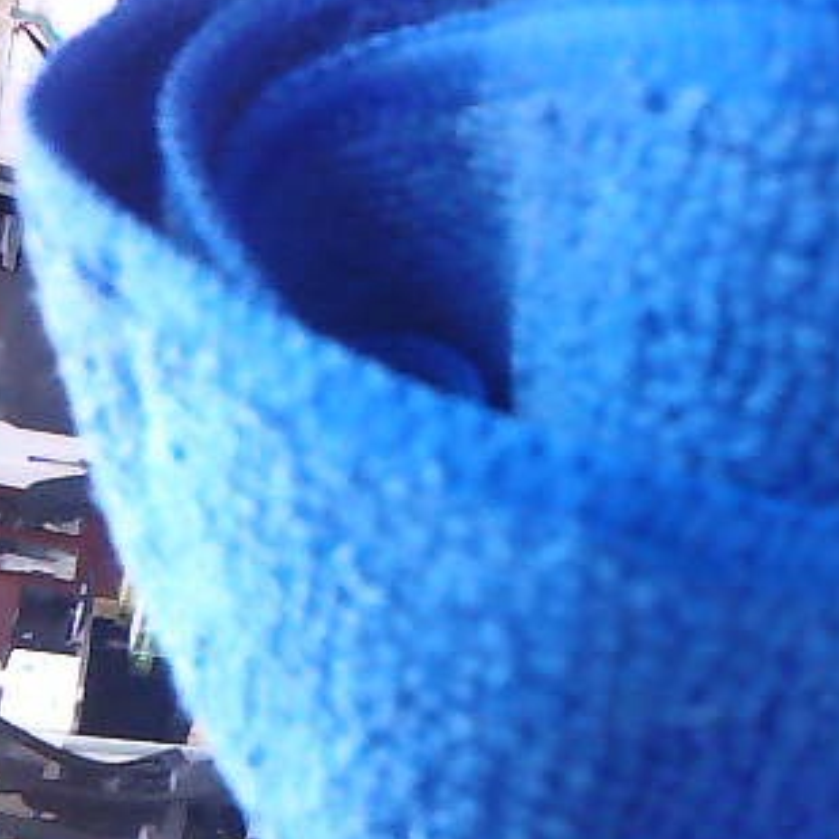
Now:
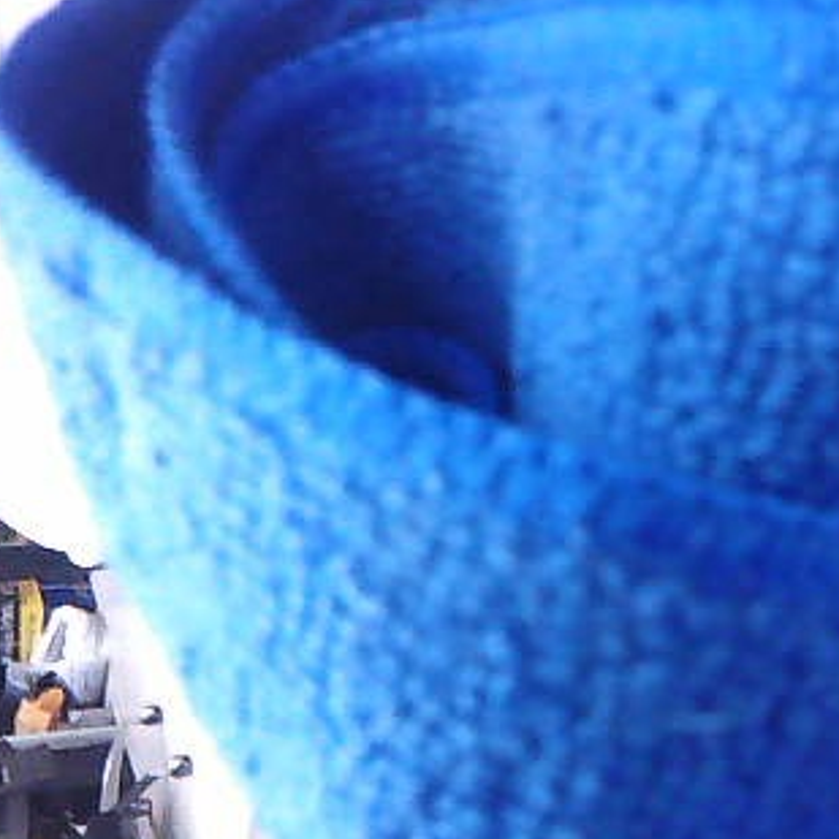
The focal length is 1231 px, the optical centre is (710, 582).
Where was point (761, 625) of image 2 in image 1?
moved
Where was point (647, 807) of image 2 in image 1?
moved
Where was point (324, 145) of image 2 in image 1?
moved
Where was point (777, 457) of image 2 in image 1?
moved
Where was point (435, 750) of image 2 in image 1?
moved
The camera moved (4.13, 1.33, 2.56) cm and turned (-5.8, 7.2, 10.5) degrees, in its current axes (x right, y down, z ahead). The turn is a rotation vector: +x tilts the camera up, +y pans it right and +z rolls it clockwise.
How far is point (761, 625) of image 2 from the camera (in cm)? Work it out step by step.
Same point in image 1: it moved, so can't triangulate
Depth ~ 7.3 cm
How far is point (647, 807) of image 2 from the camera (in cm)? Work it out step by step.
Same point in image 1: it moved, so can't triangulate
Depth ~ 7.6 cm
